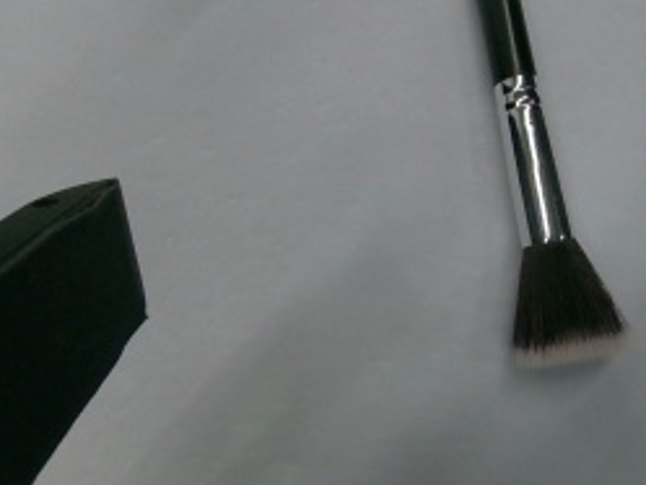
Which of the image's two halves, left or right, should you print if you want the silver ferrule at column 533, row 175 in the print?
right
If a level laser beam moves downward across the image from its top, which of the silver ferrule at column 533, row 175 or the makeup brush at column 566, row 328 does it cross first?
the silver ferrule
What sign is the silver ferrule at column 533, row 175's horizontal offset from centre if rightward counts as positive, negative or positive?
positive
